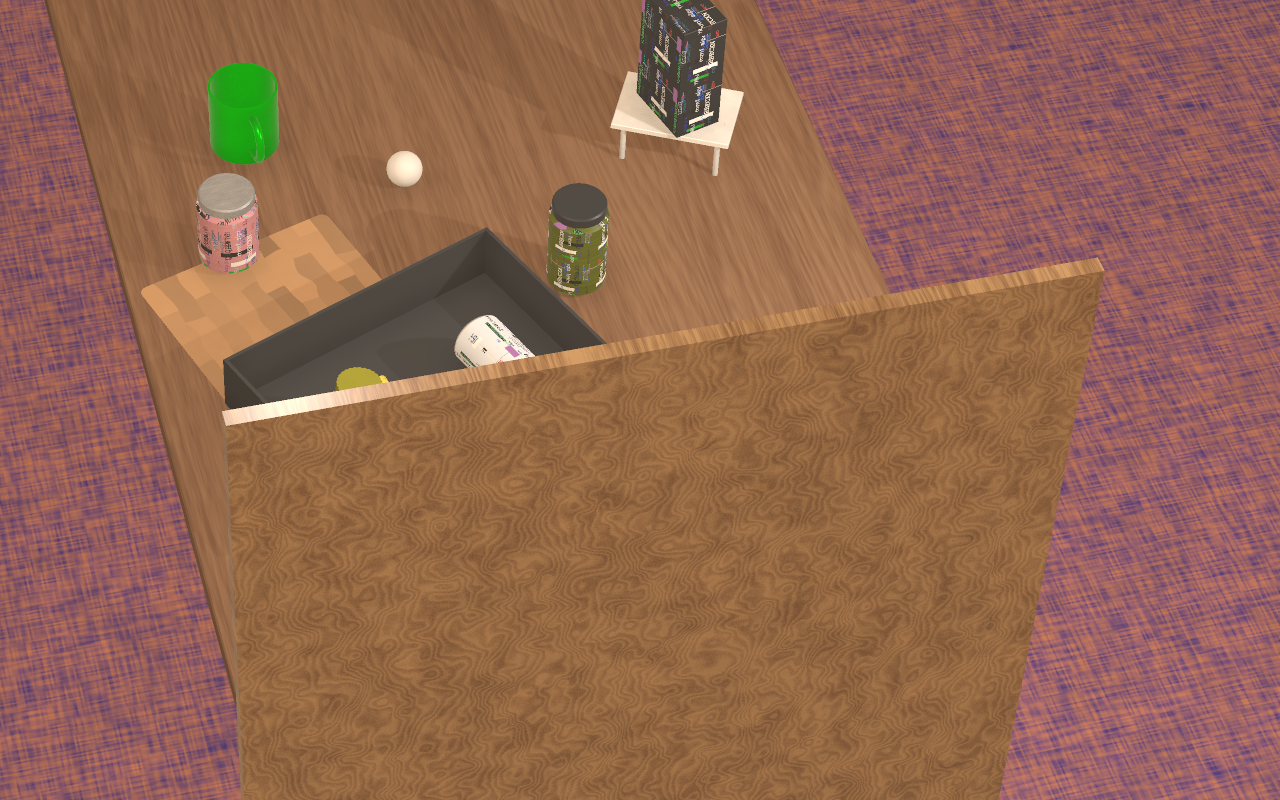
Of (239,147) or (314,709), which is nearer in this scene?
(314,709)

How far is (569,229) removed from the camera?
173.75 inches

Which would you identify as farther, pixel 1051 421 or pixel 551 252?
pixel 551 252

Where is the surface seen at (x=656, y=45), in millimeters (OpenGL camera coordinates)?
(20, 436, -4555)

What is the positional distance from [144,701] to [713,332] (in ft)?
5.566

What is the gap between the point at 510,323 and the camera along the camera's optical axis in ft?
14.614

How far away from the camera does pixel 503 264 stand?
14.631ft

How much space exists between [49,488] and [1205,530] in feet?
5.598

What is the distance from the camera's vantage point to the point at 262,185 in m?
4.600

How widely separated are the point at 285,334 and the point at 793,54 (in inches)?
79.03

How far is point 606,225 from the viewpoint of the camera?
4431mm

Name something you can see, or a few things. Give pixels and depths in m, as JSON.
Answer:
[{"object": "jar", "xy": [227, 223], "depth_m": 4.424}, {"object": "mug", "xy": [243, 113], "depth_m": 4.560}]

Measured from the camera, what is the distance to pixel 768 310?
14.749 ft

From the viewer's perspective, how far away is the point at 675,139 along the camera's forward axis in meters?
4.611

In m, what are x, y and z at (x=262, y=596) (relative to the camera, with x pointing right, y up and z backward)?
(-0.390, -0.203, -3.824)

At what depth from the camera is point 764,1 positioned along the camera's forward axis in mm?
6244

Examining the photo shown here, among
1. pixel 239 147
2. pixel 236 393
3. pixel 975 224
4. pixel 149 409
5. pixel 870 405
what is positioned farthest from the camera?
pixel 975 224

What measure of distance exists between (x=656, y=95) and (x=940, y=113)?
1.545m
